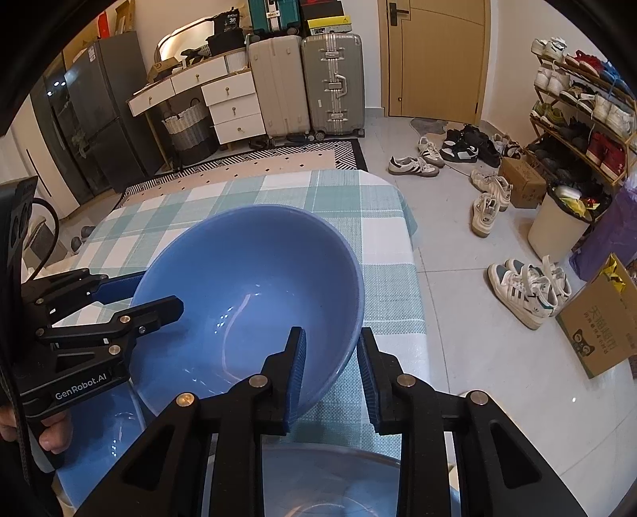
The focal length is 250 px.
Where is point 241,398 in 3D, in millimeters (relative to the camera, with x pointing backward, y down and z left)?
(-68, 40, 29)

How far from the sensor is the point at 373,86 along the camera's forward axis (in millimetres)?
1774

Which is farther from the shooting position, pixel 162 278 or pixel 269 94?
pixel 269 94

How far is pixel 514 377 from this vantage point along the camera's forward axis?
2.040ft

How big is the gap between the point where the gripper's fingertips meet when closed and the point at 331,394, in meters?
0.10

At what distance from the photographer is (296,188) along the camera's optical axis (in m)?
0.39

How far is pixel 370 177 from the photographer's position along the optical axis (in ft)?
1.31

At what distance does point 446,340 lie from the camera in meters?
0.75

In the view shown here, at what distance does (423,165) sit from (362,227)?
3.955ft

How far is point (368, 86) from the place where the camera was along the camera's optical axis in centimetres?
178.1

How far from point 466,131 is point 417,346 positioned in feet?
6.40

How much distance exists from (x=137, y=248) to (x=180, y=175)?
5.786 ft

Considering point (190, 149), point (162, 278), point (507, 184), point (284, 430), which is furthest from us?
point (190, 149)

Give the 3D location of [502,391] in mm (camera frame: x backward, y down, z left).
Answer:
(-606, 393, -585)

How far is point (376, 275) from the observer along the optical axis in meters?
0.28

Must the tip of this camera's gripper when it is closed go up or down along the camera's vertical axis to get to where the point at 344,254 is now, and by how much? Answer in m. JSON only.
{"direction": "up", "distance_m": 0.052}

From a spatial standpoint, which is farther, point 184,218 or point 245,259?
point 184,218

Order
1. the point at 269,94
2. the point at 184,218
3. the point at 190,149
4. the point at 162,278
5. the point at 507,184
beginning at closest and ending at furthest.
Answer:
the point at 162,278 < the point at 184,218 < the point at 507,184 < the point at 269,94 < the point at 190,149

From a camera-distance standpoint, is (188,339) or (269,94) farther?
(269,94)

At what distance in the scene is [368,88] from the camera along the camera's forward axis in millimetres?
1799

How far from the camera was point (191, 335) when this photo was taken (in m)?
0.20

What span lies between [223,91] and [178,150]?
0.71m

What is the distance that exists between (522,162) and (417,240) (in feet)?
3.42

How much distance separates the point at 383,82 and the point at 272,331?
2.49 metres

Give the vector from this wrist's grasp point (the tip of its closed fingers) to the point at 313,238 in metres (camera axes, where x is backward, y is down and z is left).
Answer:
(-0.065, -0.067, 0.014)

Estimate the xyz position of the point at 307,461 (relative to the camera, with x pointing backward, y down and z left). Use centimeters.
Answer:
(-10.8, 10.4, 1.3)

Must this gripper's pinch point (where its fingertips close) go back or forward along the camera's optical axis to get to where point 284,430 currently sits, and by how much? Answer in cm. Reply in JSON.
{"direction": "back", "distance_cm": 6.4}
